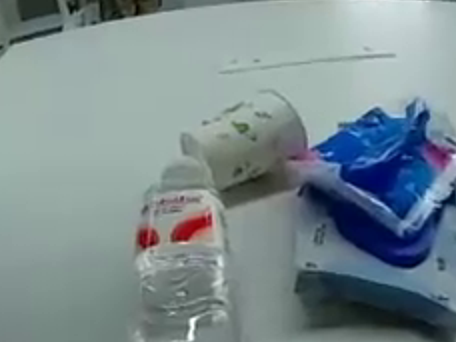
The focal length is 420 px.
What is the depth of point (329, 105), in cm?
47.4
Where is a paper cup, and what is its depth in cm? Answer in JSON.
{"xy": [245, 139], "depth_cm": 31.0}
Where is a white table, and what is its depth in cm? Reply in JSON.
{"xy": [83, 121], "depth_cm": 46.1}
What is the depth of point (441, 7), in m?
1.132
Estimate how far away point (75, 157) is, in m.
0.392
